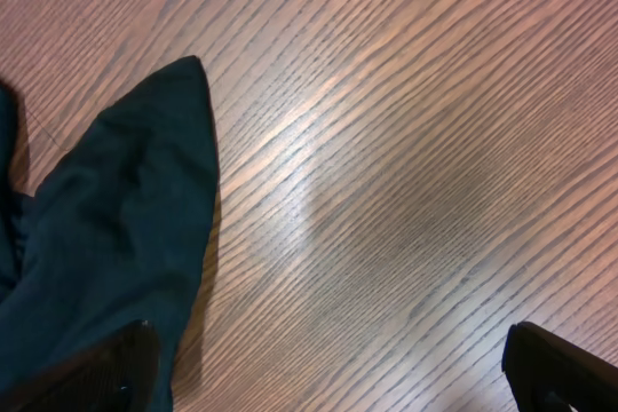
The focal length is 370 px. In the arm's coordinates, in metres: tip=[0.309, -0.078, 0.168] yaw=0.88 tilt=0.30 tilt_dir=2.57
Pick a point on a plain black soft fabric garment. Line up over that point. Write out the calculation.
Plain black soft fabric garment: pixel (101, 272)
Spot straight below the gripper: (341, 220)
Offset right in the image: about -0.176 m
Offset up in the image: about -0.040 m
Image right, in the arm's axes = (cos(yaw), sin(yaw)) = (cos(0.88), sin(0.88)) = (0.637, 0.771)
Image up, in the arm's axes = (-sin(yaw), cos(yaw)) = (-0.771, 0.637)
Move = offset right * image right + offset up * image up = -0.176 * (0.637, 0.771) + (-0.040) * (-0.771, 0.637) = (-0.081, -0.161) m
New position = tip + move = (0.309, -0.078) + (-0.081, -0.161) = (0.228, -0.239) m
Length of the move = sqrt((-0.081)^2 + (-0.161)^2) = 0.180 m
Lined up already (within 0.02 m)? 0.180 >= 0.02, so no
